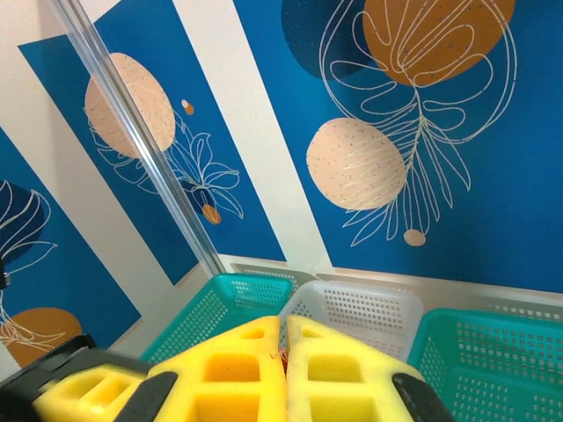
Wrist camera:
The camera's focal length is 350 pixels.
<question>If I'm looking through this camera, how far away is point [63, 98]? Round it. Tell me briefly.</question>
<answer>0.71 metres from the camera.</answer>
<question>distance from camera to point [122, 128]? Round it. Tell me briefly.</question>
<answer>Estimated at 0.81 metres.</answer>
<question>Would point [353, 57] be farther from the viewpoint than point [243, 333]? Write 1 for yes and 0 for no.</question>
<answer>1</answer>
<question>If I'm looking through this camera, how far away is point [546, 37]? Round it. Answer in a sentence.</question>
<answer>The depth is 0.35 metres.</answer>
